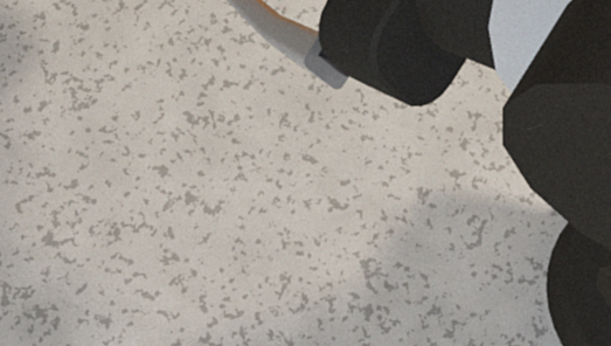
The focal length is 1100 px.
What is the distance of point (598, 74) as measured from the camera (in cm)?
28.5

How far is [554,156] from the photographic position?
331 millimetres

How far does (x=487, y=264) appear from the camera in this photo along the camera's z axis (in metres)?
0.661

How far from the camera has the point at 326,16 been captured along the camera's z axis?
42.8 centimetres

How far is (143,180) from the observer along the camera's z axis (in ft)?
2.215

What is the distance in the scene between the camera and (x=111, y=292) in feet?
2.135

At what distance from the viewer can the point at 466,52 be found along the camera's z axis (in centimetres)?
40.1

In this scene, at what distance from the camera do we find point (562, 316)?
62.2cm

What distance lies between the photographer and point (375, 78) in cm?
41.6
